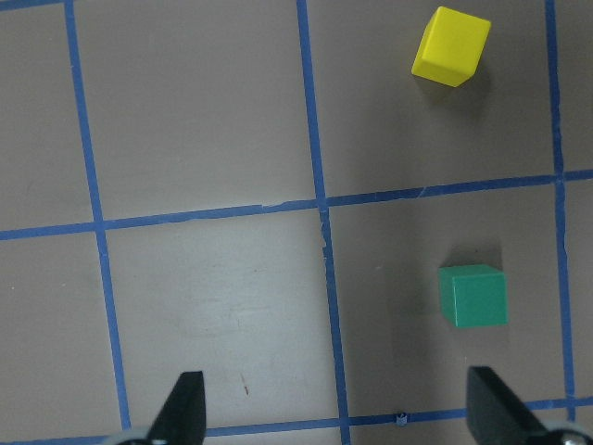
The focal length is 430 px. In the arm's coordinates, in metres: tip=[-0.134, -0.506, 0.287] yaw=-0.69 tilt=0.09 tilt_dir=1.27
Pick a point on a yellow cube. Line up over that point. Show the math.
Yellow cube: pixel (454, 39)
Going straight down, the gripper lands at: (322, 268)
Offset right in the picture: about 0.122 m
Offset up in the picture: about 0.212 m
Picture right, in the arm's axes = (cos(yaw), sin(yaw)) = (cos(-0.69), sin(-0.69)) = (0.771, -0.637)
Picture up, in the arm's axes = (-sin(yaw), cos(yaw)) = (0.637, 0.771)
Move = offset right * picture right + offset up * picture up = 0.122 * (0.771, -0.637) + 0.212 * (0.637, 0.771) = (0.229, 0.086) m
Goal = tip + move = (-0.134, -0.506) + (0.229, 0.086) = (0.095, -0.420) m
Distance to move = sqrt(0.229^2 + 0.086^2) = 0.245 m
Lined up before the move (within 0.02 m)? 0.245 >= 0.02, so no
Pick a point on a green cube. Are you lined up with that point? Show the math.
Green cube: pixel (473, 289)
Going straight down, the gripper lands at: (322, 268)
Offset right in the picture: about 0.139 m
Offset up in the picture: about -0.015 m
Picture right, in the arm's axes = (cos(yaw), sin(yaw)) = (cos(-0.69), sin(-0.69)) = (0.771, -0.637)
Picture up, in the arm's axes = (-sin(yaw), cos(yaw)) = (0.637, 0.771)
Move = offset right * picture right + offset up * picture up = 0.139 * (0.771, -0.637) + (-0.015) * (0.637, 0.771) = (0.098, -0.100) m
Goal = tip + move = (-0.134, -0.506) + (0.098, -0.100) = (-0.036, -0.606) m
Distance to move = sqrt(0.098^2 + (-0.100)^2) = 0.140 m
Lined up (within 0.02 m)? 0.140 >= 0.02, so no
